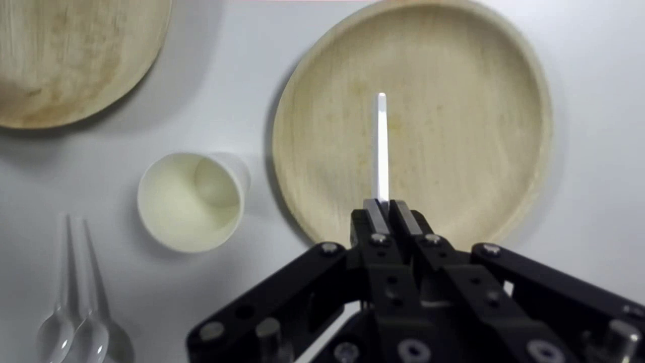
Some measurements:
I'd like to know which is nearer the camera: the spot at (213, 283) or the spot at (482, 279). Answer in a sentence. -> Checking the spot at (213, 283) against the spot at (482, 279), the one with less depth is the spot at (482, 279).
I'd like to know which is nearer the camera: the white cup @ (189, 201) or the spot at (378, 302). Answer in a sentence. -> Checking the white cup @ (189, 201) against the spot at (378, 302), the one with less depth is the spot at (378, 302).
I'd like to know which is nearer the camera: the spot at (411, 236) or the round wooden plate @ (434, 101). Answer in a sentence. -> Checking the spot at (411, 236) against the round wooden plate @ (434, 101), the one with less depth is the spot at (411, 236).
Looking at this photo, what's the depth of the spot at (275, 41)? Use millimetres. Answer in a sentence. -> The depth of the spot at (275, 41) is 331 mm.
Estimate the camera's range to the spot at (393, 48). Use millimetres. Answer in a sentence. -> Measured from the camera, the spot at (393, 48) is 316 mm away.
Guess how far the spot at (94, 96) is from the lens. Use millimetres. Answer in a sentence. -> The spot at (94, 96) has a depth from the camera of 329 mm.
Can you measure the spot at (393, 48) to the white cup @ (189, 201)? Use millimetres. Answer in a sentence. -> The white cup @ (189, 201) lies at a distance from the spot at (393, 48) of about 231 mm.
